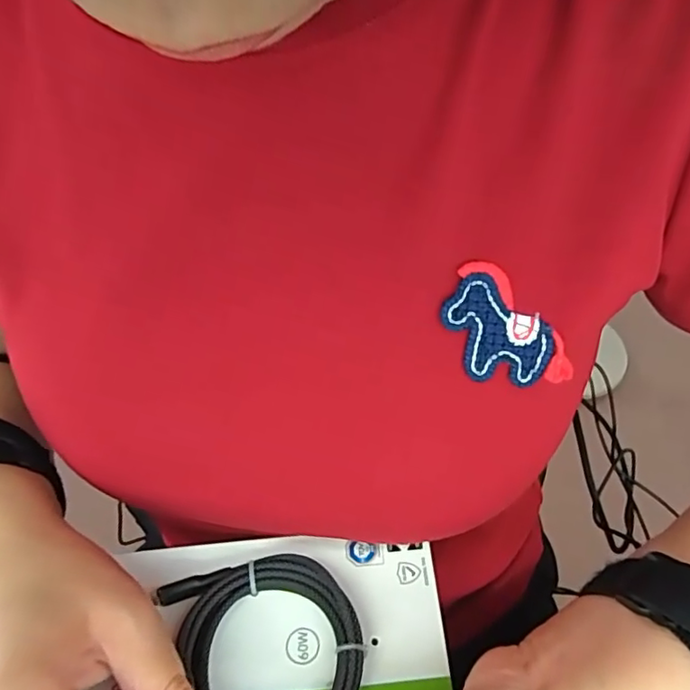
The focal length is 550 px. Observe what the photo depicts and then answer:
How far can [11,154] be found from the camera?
205mm

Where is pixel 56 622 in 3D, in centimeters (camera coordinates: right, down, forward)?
(-9.8, 9.4, 18.4)

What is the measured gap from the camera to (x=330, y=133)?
0.18 m

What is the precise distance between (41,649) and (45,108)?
0.18m

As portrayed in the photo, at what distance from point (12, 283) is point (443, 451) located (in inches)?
7.13

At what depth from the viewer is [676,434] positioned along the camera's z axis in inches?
21.05

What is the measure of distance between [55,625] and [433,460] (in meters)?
0.15

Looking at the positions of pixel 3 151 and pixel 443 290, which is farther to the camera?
pixel 3 151

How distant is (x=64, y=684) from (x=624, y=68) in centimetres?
25.6

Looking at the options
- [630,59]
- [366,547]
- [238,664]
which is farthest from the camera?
[366,547]

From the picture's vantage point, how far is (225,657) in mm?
230

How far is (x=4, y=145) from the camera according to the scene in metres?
0.20

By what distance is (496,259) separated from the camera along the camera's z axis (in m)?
0.18

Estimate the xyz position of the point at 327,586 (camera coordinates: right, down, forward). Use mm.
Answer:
(-7, 109, 242)

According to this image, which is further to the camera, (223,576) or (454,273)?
(223,576)

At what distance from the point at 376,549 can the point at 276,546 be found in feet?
0.16

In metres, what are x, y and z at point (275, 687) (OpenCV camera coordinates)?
(-0.029, 0.145, 0.224)

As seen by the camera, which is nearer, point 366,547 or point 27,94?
point 27,94

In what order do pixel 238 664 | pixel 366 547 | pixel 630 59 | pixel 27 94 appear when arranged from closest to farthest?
pixel 630 59 → pixel 27 94 → pixel 238 664 → pixel 366 547

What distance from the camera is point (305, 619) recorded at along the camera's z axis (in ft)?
0.80

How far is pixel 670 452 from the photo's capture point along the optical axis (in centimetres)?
53.2

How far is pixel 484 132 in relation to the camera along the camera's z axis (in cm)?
17.0

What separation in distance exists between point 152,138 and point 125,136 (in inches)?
0.43
